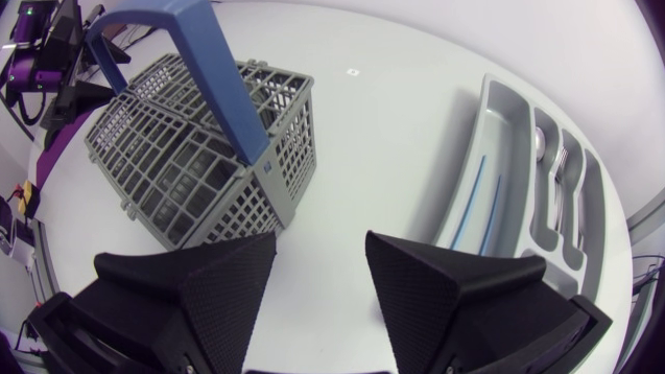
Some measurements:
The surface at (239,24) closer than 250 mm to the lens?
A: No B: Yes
A
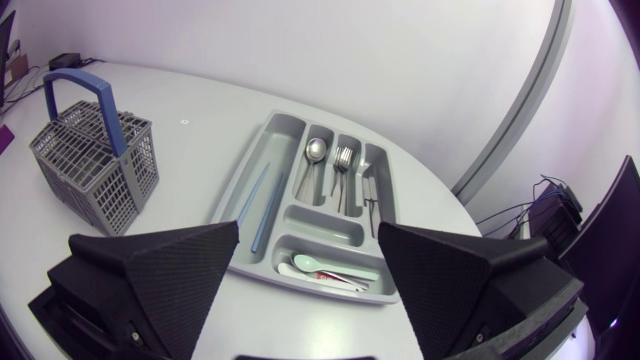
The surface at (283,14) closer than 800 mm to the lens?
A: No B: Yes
B
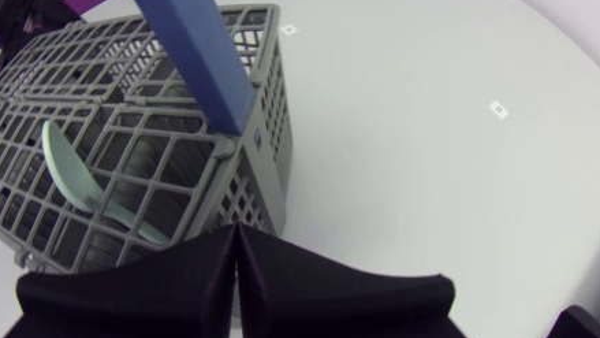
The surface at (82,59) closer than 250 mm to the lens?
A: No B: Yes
B
